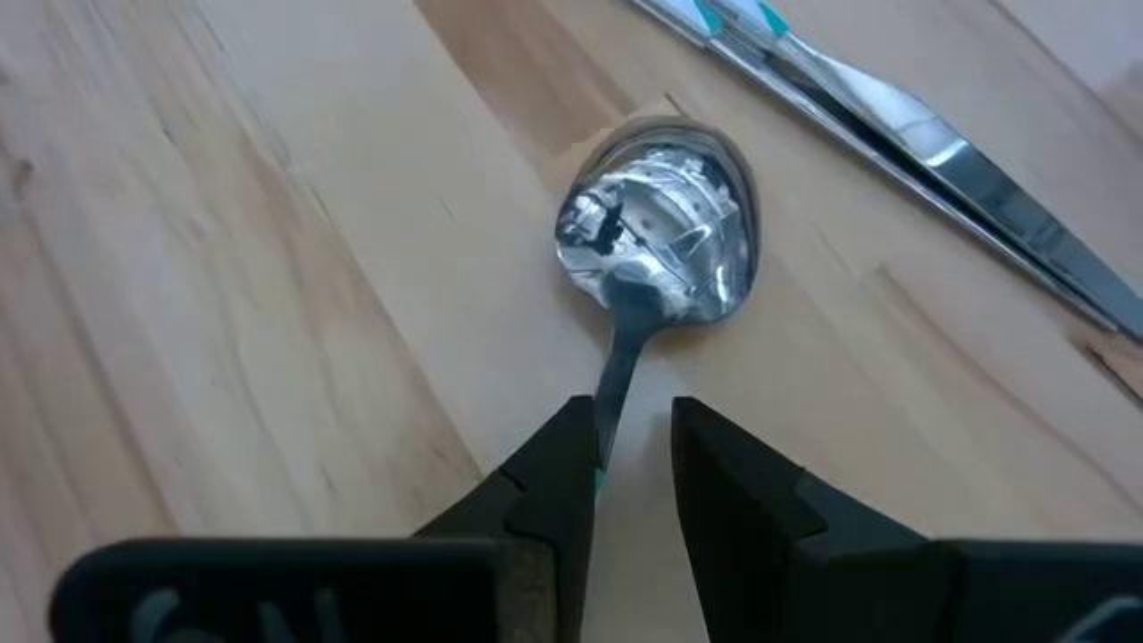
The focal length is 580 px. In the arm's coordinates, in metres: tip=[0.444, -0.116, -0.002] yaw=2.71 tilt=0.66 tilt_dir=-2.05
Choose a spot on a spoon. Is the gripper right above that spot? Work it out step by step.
Spoon: pixel (659, 234)
Going straight down, the gripper lands at: (635, 422)
Offset right in the picture ≈ 0.003 m
Offset up in the picture ≈ 0.031 m
Picture right, in the arm's axes = (cos(yaw), sin(yaw)) = (cos(2.71), sin(2.71)) = (-0.908, 0.418)
Picture up, in the arm's axes = (-sin(yaw), cos(yaw)) = (-0.418, -0.908)
Move = offset right * picture right + offset up * picture up = 0.003 * (-0.908, 0.418) + 0.031 * (-0.418, -0.908) = (-0.016, -0.027) m
Goal = tip + move = (0.444, -0.116) + (-0.016, -0.027) = (0.428, -0.143) m
Distance to move = sqrt((-0.016)^2 + (-0.027)^2) = 0.031 m
Lined up (within 0.02 m)? 0.031 >= 0.02, so no
